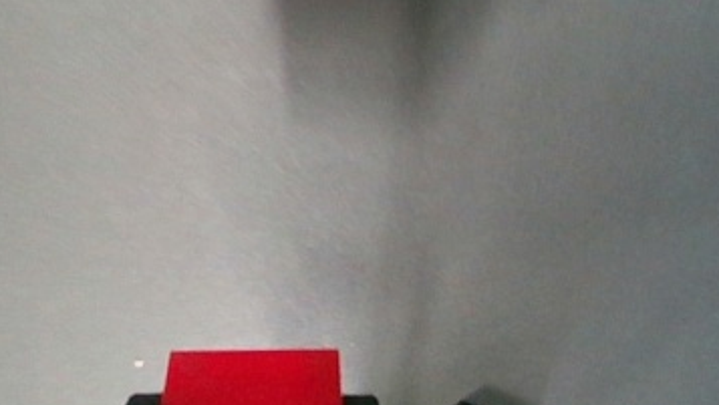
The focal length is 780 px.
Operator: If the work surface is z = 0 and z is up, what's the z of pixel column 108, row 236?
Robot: Measured up from the work surface, pixel column 108, row 236 is at 0.0 centimeters.
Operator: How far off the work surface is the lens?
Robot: The camera is 17.0 centimeters above the work surface.
